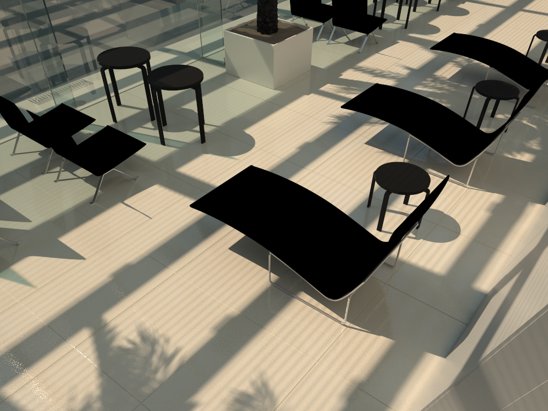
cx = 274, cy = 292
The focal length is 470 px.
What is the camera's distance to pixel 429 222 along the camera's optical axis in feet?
16.5

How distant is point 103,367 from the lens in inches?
146

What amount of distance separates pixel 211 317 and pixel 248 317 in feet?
1.06

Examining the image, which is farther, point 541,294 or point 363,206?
point 363,206

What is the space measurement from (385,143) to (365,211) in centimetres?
155

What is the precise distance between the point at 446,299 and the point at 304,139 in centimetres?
308

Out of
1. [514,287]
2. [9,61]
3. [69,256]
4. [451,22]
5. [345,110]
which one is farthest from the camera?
[451,22]

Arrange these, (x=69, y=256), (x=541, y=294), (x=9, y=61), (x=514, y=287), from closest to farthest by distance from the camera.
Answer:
(x=541, y=294) < (x=514, y=287) < (x=69, y=256) < (x=9, y=61)

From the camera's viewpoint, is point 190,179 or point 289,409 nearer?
point 289,409

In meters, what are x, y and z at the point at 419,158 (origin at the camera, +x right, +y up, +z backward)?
(1.85, 1.69, -5.91)

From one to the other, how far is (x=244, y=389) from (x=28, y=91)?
5.06 metres

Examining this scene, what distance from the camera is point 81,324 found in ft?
13.2

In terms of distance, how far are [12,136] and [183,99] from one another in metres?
2.40

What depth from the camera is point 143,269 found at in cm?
448

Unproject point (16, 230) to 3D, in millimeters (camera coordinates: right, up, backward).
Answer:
(-2680, 646, -4863)

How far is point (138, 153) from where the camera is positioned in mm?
5927

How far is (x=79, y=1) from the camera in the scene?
19.7 ft

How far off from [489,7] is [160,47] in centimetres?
751

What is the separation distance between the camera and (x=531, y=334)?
221 centimetres

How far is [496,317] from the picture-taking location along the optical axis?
3017 mm

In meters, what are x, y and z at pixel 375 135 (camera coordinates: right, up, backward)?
(1.37, 2.13, -6.31)

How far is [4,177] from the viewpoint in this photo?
552 cm

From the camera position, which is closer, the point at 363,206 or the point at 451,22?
the point at 363,206
